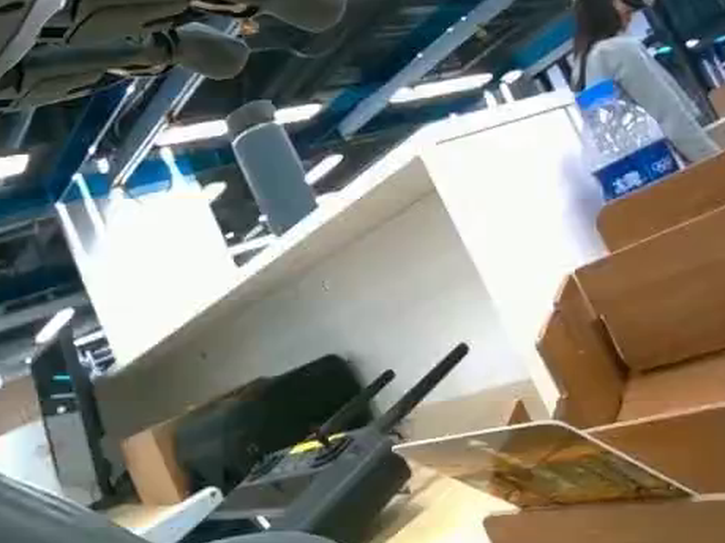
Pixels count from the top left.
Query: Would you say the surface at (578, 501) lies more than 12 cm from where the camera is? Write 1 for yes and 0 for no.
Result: 1
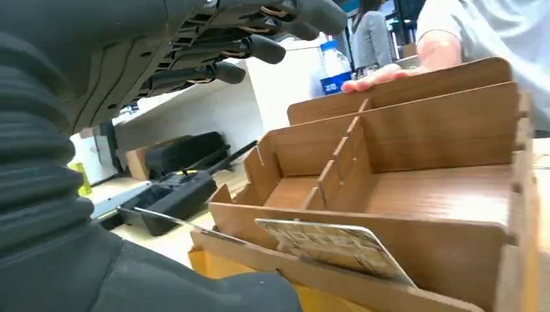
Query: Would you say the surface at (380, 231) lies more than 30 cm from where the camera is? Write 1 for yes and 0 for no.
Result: 0
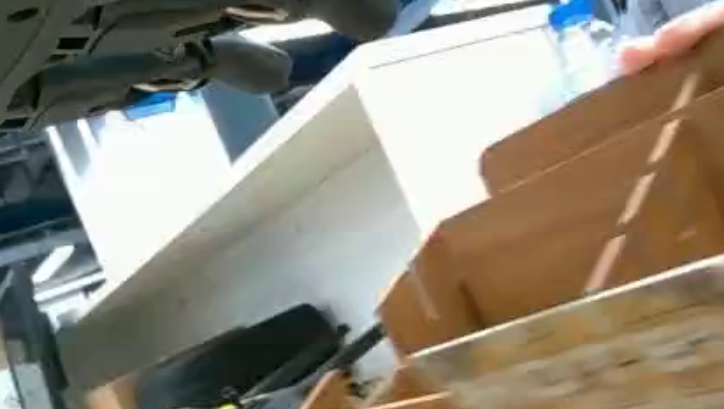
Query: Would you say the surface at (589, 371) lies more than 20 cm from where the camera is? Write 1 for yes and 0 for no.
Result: 0
